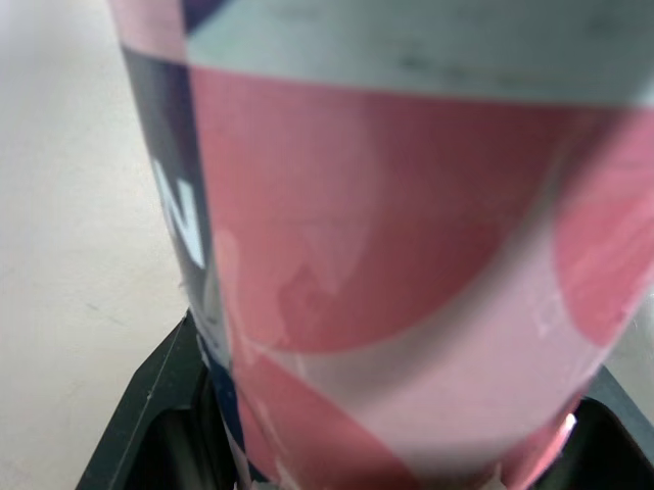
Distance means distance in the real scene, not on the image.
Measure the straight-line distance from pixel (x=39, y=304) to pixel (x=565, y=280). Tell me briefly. About 125 millimeters, straight-line.
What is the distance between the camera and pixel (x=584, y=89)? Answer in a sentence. It's roughly 52 millimeters from the lens.
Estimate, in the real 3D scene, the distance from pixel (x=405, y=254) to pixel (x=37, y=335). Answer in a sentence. It comes to 105 millimeters.
